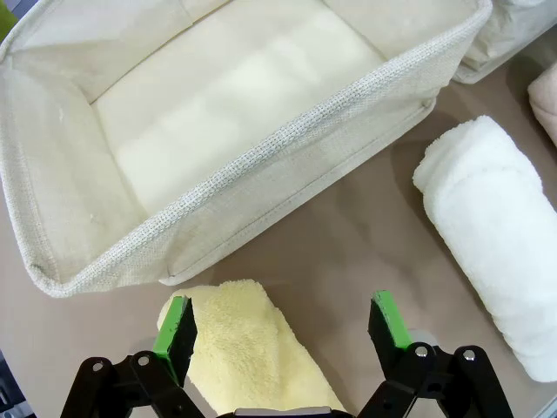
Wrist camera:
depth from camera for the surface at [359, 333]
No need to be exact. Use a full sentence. From the viewpoint of this photo, the surface at [359, 333] is 23 cm away.
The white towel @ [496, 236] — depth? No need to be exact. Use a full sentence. The camera is separated from the white towel @ [496, 236] by 16 cm.
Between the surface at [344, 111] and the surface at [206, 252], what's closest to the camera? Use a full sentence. In this photo, of the surface at [344, 111] and the surface at [206, 252], the one closer to the camera is the surface at [344, 111].
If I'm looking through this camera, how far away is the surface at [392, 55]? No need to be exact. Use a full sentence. Relative to the camera, the surface at [392, 55] sits at a depth of 22 cm.
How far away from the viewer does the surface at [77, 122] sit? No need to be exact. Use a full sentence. The distance from the camera to the surface at [77, 122] is 23 cm.
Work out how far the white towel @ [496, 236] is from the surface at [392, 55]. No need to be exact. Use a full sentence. The estimated distance from the surface at [392, 55] to the white towel @ [496, 236] is 16 cm.
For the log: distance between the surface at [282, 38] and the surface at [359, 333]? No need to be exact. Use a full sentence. The distance from the surface at [282, 38] to the surface at [359, 333] is 26 cm.
